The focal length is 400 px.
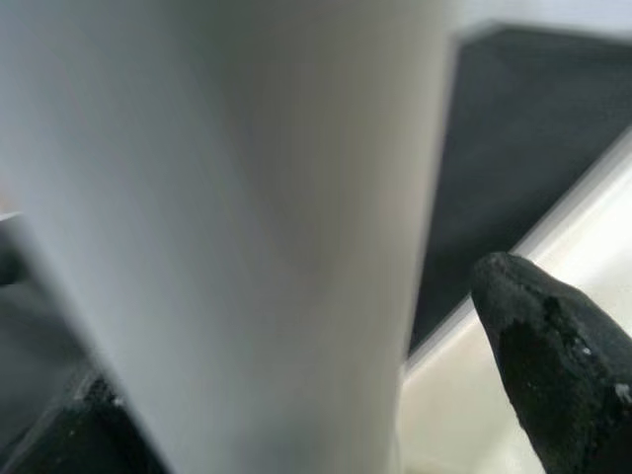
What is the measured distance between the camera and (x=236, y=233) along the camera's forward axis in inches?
2.74

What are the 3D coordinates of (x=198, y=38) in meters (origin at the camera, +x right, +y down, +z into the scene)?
(-0.019, -0.031, 0.064)

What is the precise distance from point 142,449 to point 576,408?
69mm

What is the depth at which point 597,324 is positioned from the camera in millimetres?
64

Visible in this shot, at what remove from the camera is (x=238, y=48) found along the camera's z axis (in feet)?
0.216

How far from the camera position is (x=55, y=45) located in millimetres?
73

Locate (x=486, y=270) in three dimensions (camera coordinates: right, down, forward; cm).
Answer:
(3.8, 0.8, 8.8)

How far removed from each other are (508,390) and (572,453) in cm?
1.4

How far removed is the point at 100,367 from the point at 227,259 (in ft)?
0.083

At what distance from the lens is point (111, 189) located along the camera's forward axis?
0.254ft

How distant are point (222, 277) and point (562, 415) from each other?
0.197 feet

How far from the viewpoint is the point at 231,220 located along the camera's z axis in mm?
69

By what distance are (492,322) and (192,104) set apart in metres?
0.073

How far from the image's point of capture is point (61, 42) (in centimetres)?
7.2

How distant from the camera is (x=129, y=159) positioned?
0.243 feet

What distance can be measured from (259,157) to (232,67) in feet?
0.049

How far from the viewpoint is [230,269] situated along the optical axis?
0.231 ft

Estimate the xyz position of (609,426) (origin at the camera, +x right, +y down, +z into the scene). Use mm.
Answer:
(42, 28, 57)
